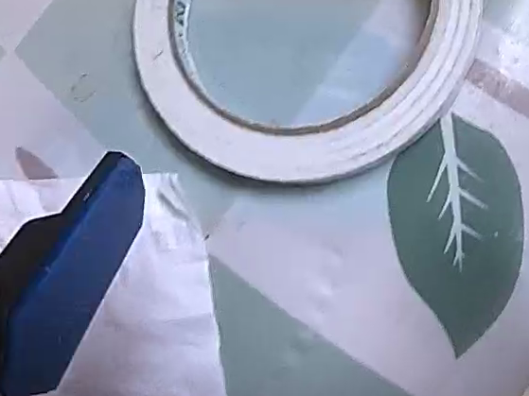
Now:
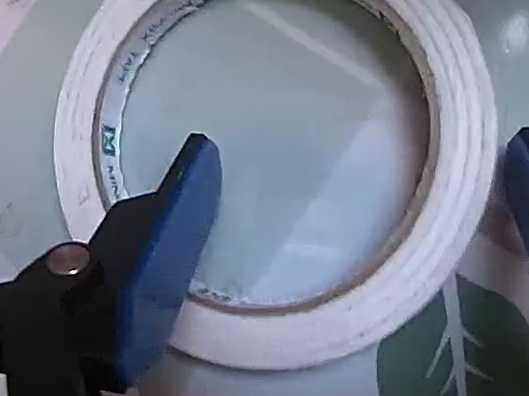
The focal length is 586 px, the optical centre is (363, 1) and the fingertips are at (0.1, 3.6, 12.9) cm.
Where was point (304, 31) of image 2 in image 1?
out of view
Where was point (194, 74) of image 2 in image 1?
out of view
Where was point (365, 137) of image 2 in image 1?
[381, 9]
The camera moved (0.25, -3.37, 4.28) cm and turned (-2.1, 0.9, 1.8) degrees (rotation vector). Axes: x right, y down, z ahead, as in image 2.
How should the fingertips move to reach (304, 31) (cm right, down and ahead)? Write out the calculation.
Same point in image 1: out of view, so can't triangulate
Estimated depth ≈ 13.6 cm
Right of the camera = (x - centre x) * depth / focal length = (304 - 363) * 13.6 / 586 = -1.4 cm
Down from the camera = (y - centre y) * depth / focal length = (31 - 1) * 13.6 / 586 = 0.7 cm
Offset = (right, down, depth) - fingertips = (-1.4, 0.7, 13.6) - (0.1, 3.6, 12.9) = (-1.5, -2.9, 0.7) cm
Is that point where the fingertips would close? no
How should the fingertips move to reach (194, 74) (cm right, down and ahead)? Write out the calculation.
Same point in image 1: out of view, so can't triangulate
Estimated depth ≈ 13.5 cm
Right of the camera = (x - centre x) * depth / focal length = (194 - 363) * 13.5 / 586 = -3.9 cm
Down from the camera = (y - centre y) * depth / focal length = (74 - 1) * 13.5 / 586 = 1.7 cm
Offset = (right, down, depth) - fingertips = (-3.9, 1.7, 13.5) - (0.1, 3.6, 12.9) = (-4.0, -1.9, 0.6) cm
Is that point where the fingertips would close? maybe
